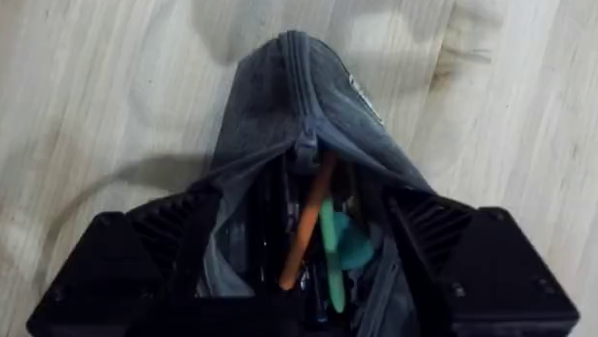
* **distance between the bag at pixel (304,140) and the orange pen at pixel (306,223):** 54 mm
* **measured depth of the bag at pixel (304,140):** 192 mm
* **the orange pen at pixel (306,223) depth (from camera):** 216 mm
